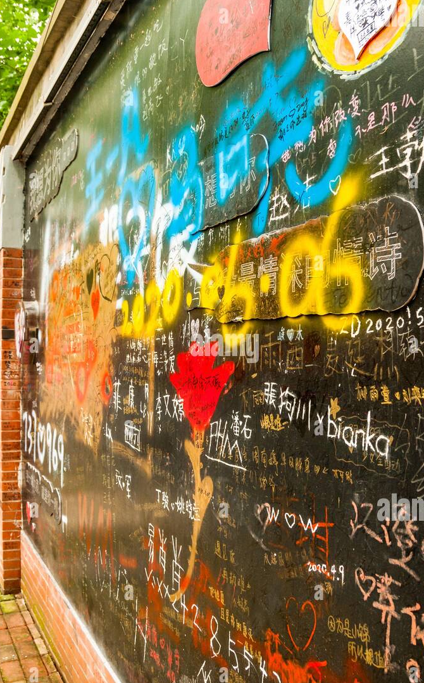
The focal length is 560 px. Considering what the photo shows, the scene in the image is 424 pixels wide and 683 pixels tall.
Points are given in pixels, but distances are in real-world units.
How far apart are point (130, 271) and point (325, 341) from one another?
169cm

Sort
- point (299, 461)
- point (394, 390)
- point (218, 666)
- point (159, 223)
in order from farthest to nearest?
point (159, 223), point (218, 666), point (299, 461), point (394, 390)

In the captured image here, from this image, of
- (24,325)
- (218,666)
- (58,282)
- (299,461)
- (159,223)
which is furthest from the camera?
(24,325)

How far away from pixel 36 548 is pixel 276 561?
4133mm

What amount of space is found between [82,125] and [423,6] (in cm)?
315

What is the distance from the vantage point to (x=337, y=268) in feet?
4.90

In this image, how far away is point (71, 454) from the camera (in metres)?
4.08

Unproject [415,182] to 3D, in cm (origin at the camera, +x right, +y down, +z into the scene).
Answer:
(46, -36, 128)

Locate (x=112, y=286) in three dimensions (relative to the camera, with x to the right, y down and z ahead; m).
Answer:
(-0.57, -0.31, 3.25)

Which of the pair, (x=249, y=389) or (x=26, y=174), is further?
(x=26, y=174)

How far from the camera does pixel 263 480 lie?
1775 millimetres

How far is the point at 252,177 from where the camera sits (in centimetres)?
191

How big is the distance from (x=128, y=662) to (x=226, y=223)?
7.56 feet

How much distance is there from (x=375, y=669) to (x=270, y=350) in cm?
92

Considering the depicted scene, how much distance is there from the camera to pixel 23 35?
7.15m

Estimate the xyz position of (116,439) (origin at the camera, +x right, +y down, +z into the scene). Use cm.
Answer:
(-54, 55, 313)

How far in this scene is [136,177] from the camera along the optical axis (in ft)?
9.67

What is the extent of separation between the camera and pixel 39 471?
5084 mm

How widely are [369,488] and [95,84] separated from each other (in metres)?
3.31

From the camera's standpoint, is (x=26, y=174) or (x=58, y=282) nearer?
(x=58, y=282)

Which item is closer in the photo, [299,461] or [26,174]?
[299,461]

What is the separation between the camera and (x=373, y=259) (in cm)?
139

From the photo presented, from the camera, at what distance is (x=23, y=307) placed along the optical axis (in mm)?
5715
